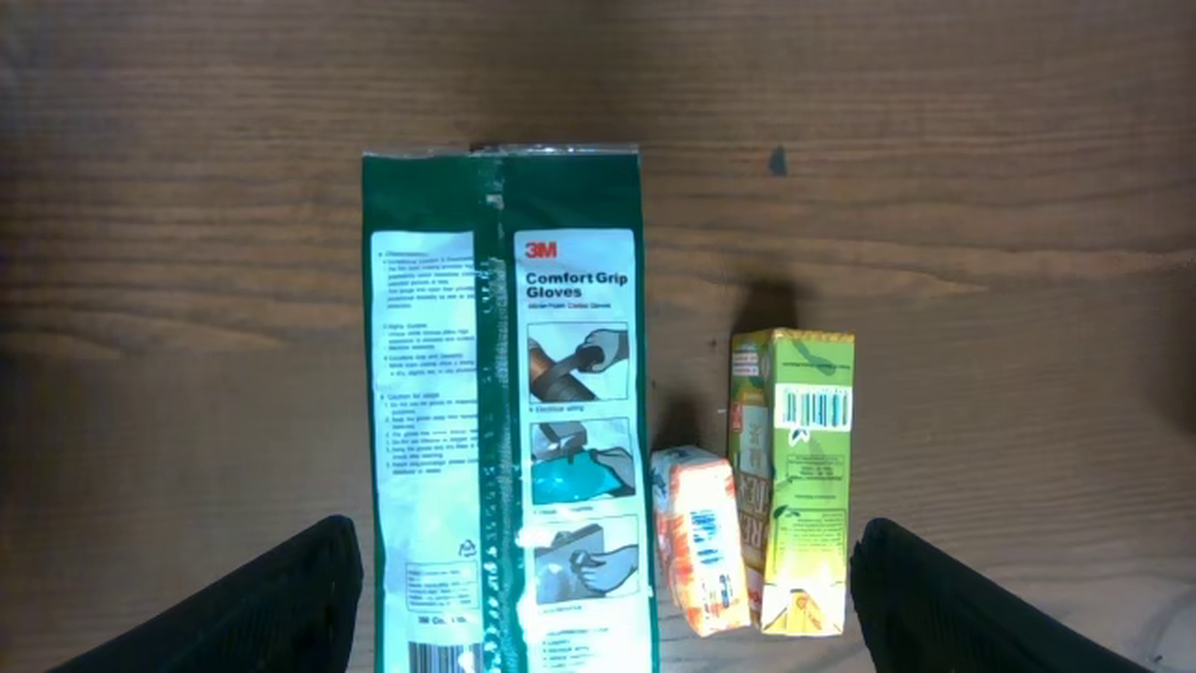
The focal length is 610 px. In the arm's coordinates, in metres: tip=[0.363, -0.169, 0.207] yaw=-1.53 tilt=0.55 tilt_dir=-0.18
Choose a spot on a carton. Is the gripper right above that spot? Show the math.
Carton: at (791, 363)
Where the gripper would land: (544, 442)
Gap right in the image: about 0.105 m
Gap up in the image: about 0.038 m
Image right, in the arm's axes = (cos(yaw), sin(yaw)) = (cos(-1.53), sin(-1.53)) = (0.041, -0.999)
Image up, in the arm's axes = (-sin(yaw), cos(yaw)) = (0.999, 0.041)
Move = gap right * image right + gap up * image up = 0.105 * (0.041, -0.999) + 0.038 * (0.999, 0.041) = (0.042, -0.103) m
Goal = tip + move = (0.363, -0.169) + (0.042, -0.103) = (0.405, -0.272) m
Length of the move = sqrt(0.042^2 + (-0.103)^2) = 0.111 m
Lined up (within 0.02 m)? 0.111 >= 0.02, so no
